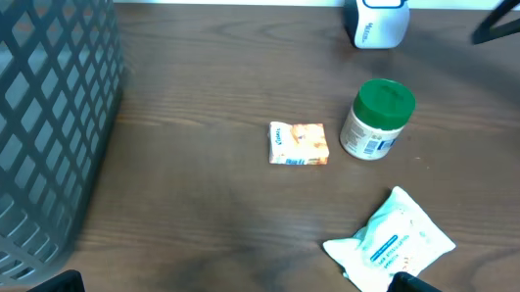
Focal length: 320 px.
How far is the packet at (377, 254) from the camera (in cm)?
35.5
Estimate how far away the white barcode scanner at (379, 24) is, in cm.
55.2
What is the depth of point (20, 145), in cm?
22.1
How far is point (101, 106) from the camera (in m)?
0.375
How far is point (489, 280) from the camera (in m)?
0.333
